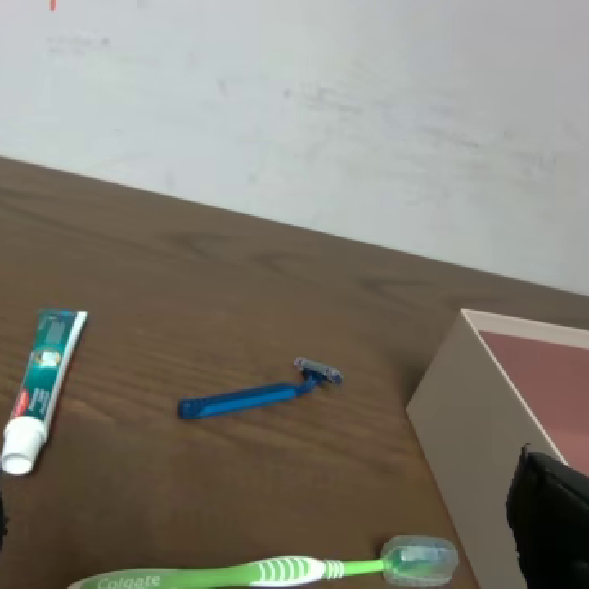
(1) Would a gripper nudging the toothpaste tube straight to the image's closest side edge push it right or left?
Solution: left
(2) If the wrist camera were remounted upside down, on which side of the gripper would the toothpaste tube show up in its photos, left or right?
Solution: right
